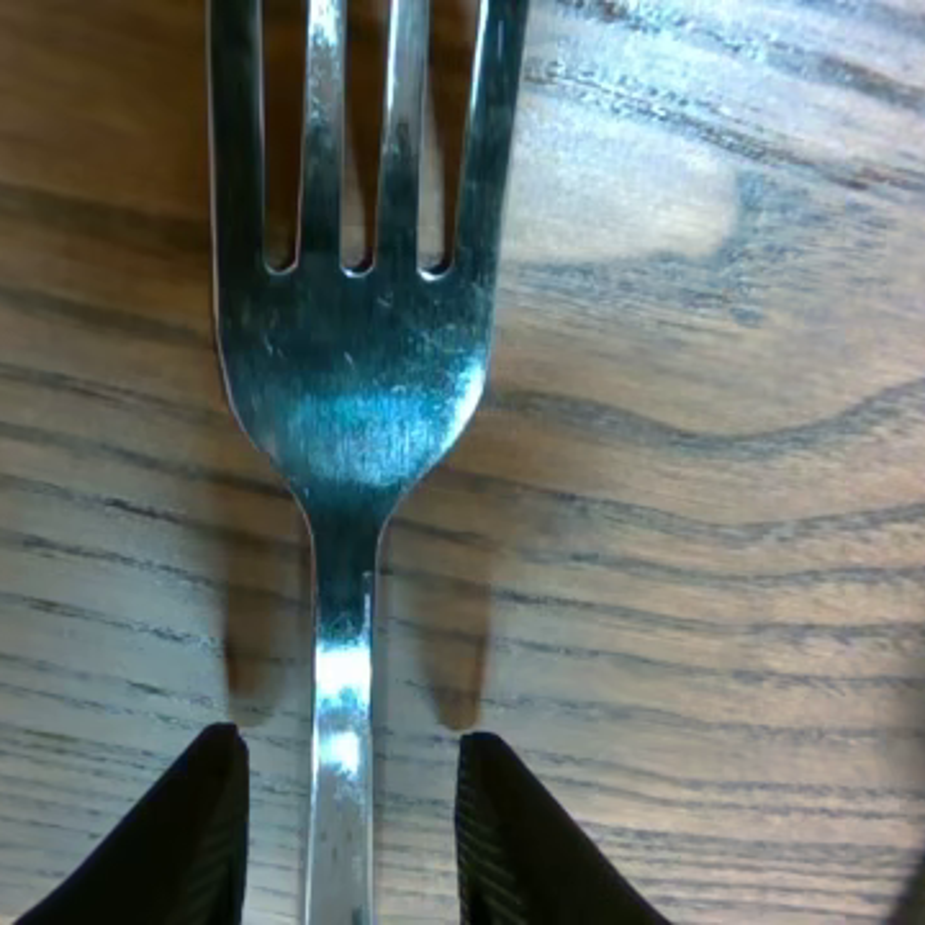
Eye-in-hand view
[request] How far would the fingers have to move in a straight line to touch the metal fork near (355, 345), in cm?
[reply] 4.9
